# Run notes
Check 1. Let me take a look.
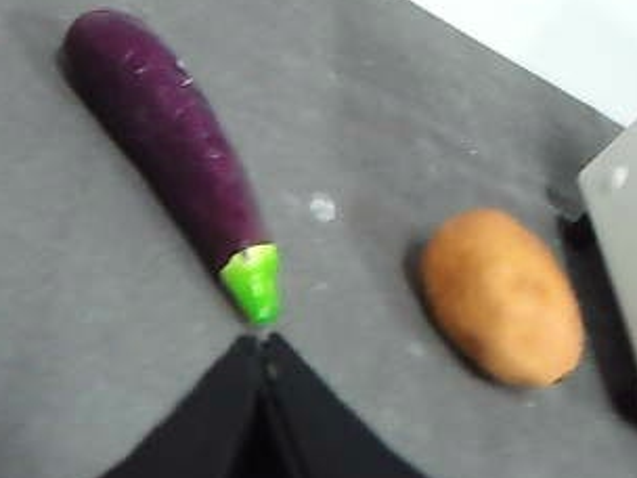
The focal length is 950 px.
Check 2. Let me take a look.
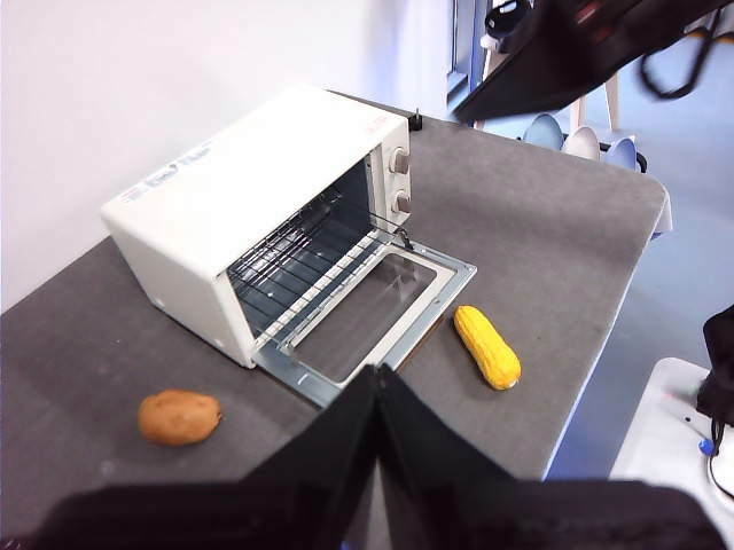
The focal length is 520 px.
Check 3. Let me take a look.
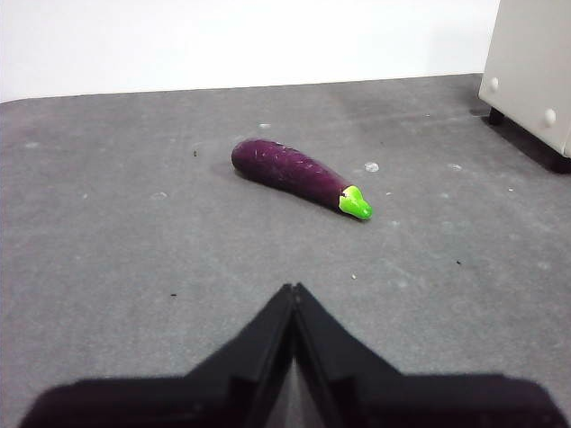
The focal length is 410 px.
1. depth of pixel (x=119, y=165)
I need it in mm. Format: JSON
{"result_mm": 470}
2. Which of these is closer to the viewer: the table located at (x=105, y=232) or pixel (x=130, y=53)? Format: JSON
{"result": "table located at (x=105, y=232)"}
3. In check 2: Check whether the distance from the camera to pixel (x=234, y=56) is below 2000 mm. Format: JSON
{"result": true}
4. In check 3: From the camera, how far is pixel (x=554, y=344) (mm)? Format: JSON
{"result_mm": 247}
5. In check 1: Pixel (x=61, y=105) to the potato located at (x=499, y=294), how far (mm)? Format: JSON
{"result_mm": 216}
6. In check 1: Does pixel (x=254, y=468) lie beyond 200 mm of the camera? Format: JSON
{"result": false}
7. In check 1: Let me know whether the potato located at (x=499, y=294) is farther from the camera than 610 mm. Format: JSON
{"result": false}
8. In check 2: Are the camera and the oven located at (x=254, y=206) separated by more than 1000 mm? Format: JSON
{"result": false}
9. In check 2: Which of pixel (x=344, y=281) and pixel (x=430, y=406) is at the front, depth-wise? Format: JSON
{"result": "pixel (x=430, y=406)"}
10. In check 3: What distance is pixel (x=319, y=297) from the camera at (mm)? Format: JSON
{"result_mm": 287}
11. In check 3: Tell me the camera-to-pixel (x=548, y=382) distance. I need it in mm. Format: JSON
{"result_mm": 226}
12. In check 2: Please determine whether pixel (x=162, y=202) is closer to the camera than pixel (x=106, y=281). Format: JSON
{"result": true}
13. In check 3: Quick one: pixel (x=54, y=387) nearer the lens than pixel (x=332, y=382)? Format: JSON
{"result": false}
